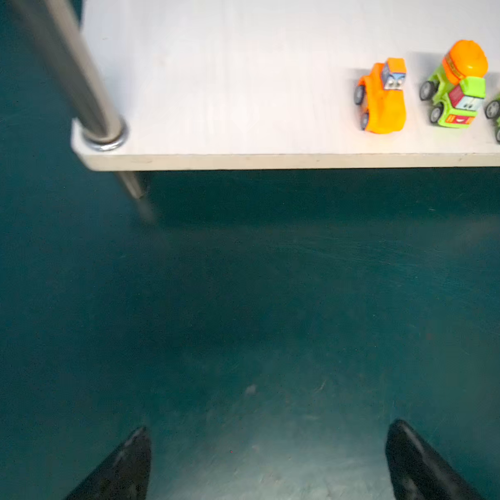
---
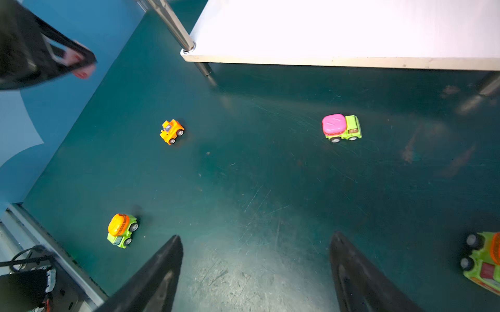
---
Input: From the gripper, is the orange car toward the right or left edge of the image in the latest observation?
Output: left
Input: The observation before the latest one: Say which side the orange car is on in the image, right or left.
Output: right
